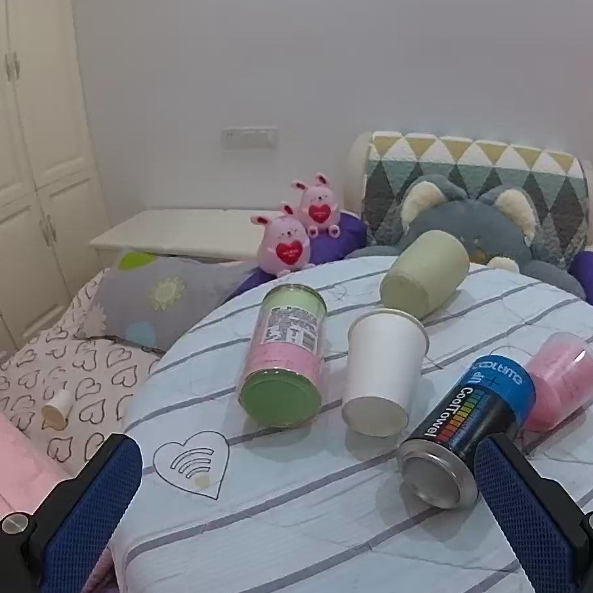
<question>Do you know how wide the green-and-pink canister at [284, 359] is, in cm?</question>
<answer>About 6.1 centimeters.</answer>
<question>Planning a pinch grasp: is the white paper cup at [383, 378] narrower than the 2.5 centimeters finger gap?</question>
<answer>No.</answer>
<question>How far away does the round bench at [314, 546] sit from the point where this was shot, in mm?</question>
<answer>About 234 millimeters.</answer>
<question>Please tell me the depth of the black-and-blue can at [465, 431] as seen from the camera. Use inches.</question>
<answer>About 9.2 inches.</answer>
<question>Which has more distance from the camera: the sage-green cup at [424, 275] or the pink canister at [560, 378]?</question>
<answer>The sage-green cup.</answer>
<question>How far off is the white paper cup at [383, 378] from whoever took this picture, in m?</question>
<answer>About 0.294 meters.</answer>
